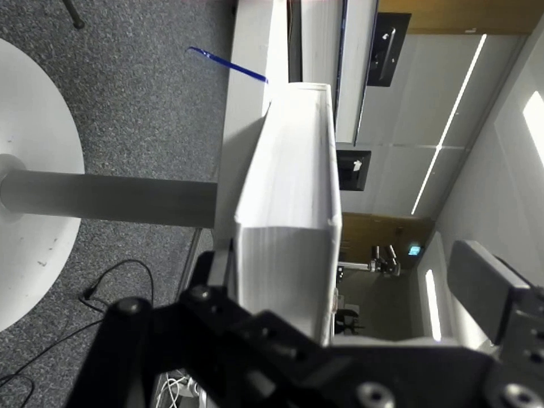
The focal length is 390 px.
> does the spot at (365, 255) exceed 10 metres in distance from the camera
no
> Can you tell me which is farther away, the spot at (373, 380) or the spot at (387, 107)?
the spot at (387, 107)
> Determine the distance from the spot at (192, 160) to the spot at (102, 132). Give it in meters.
about 0.93 metres
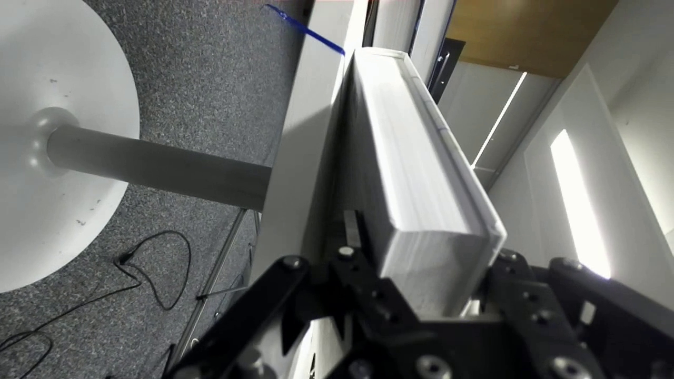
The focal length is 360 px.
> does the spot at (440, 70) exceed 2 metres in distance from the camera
yes
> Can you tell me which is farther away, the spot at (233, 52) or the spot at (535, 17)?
the spot at (535, 17)
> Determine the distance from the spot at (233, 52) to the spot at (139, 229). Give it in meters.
about 0.96 metres
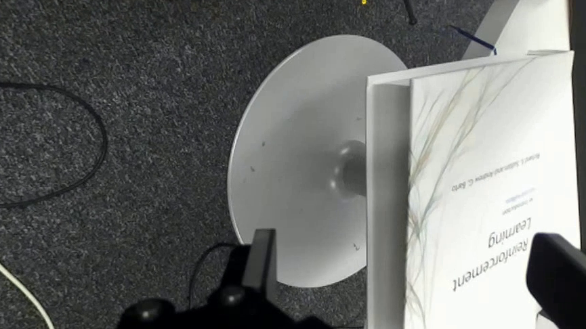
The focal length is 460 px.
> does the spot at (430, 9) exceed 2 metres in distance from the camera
no
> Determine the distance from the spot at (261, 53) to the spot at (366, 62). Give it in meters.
about 0.31 metres
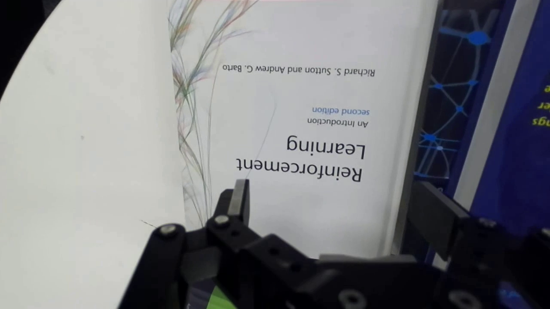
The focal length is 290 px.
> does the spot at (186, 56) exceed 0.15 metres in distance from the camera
yes
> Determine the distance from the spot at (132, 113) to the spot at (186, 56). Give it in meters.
about 0.10 metres
